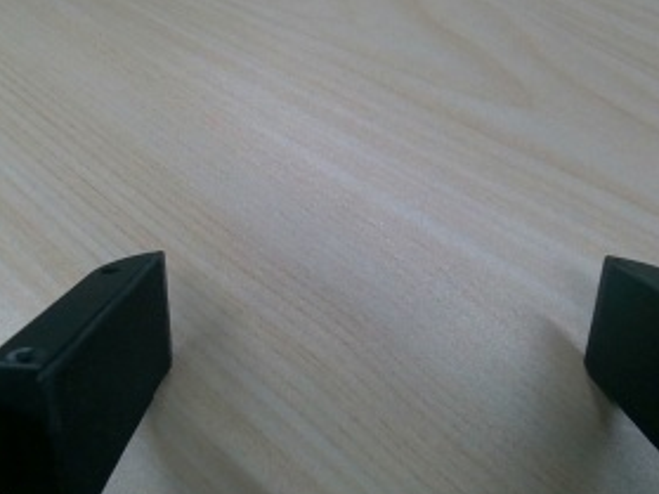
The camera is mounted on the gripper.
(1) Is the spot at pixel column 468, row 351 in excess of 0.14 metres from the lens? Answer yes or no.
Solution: No.
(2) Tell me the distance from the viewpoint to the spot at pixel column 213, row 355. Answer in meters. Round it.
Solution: 0.10 metres.
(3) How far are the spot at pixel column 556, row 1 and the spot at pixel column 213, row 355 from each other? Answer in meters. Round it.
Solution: 0.14 metres.
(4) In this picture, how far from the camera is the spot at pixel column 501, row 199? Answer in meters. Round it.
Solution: 0.12 metres.
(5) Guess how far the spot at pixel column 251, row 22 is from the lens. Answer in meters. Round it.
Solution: 0.15 metres.
